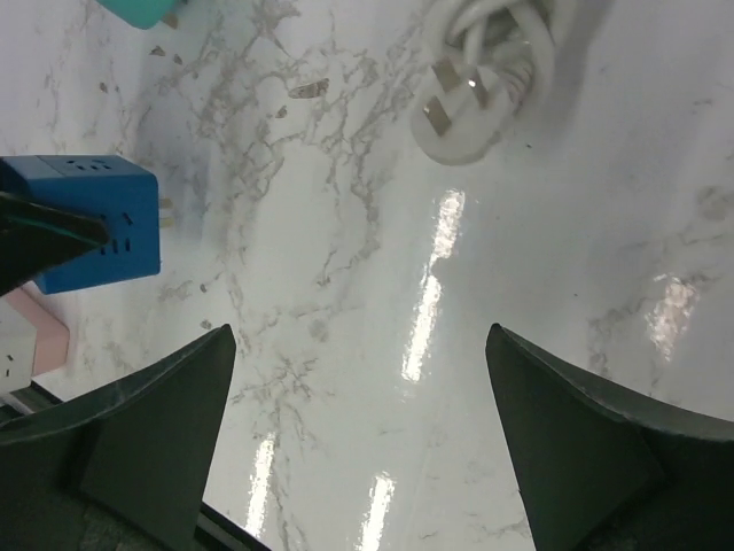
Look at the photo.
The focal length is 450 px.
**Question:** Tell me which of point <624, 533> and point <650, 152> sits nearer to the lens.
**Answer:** point <624, 533>

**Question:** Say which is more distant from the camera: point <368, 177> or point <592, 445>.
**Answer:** point <368, 177>

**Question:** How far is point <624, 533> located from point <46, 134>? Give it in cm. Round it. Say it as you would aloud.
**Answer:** forty-five centimetres

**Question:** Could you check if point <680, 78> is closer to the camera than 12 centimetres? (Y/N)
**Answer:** N

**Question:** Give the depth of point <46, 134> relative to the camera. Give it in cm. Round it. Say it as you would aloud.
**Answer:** thirty-six centimetres

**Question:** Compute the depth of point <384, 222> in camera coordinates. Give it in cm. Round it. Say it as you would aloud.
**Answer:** twenty-three centimetres

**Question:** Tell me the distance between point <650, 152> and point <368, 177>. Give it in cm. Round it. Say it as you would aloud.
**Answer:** thirteen centimetres

